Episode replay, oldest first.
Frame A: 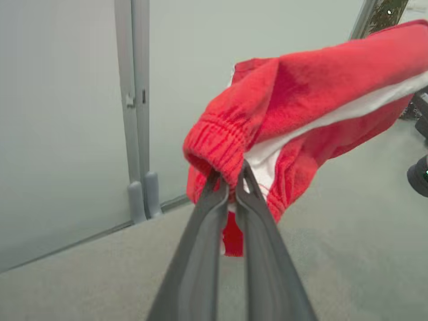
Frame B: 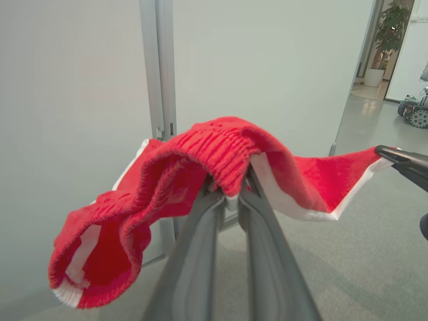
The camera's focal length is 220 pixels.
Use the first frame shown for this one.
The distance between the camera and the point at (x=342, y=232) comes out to seventeen inches.
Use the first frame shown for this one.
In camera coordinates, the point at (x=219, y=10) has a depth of twenty inches.
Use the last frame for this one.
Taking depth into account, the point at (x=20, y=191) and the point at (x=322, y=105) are forty-one inches apart.
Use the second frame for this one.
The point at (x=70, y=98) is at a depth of sixteen inches.
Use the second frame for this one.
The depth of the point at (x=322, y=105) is thirty-seven inches.
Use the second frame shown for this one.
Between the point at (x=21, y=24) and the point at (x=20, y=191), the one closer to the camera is the point at (x=21, y=24).
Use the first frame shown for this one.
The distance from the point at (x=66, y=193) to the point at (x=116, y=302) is fifteen inches.
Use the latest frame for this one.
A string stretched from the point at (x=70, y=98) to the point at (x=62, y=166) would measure five inches.
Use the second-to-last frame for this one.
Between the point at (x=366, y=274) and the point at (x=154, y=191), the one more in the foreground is the point at (x=366, y=274).
